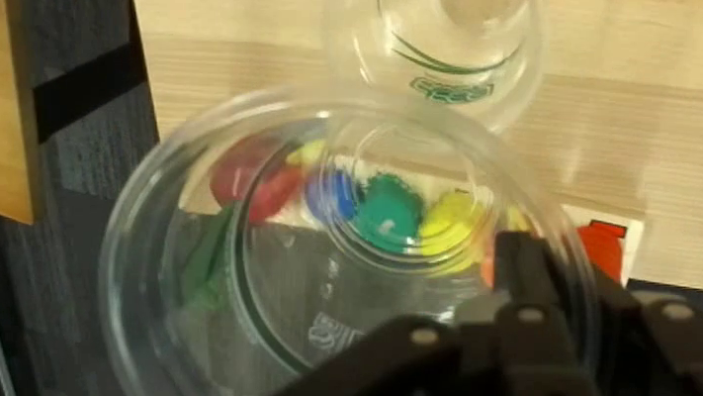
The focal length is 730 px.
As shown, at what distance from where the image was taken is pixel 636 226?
1.338 feet

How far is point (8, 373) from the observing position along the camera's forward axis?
207.9cm

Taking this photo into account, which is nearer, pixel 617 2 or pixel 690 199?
pixel 617 2

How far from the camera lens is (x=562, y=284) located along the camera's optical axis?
0.149 m

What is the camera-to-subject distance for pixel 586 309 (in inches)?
5.34

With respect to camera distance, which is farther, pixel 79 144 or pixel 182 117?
pixel 79 144

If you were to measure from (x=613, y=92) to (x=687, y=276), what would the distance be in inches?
4.97

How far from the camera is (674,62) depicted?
37.4cm

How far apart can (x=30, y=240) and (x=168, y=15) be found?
5.373 ft

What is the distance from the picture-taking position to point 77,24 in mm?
1575

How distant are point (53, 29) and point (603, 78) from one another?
4.755 feet

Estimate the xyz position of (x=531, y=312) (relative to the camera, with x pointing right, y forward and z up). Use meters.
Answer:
(0.032, 0.124, -0.020)

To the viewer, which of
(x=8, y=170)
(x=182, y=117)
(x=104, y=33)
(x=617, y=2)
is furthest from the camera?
(x=104, y=33)

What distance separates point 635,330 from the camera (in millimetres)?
119

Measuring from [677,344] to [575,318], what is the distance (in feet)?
0.101

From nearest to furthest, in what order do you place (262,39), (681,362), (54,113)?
(681,362)
(262,39)
(54,113)

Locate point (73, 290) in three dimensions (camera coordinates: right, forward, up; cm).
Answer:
(-71.9, 196.7, -24.6)

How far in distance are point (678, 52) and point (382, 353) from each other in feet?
1.063

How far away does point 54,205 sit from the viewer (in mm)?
1848

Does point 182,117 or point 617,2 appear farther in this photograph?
point 182,117

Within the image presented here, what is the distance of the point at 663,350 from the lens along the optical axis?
10.7 cm

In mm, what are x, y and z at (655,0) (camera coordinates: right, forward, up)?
(154, 365, 100)

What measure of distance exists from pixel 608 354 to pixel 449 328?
31mm
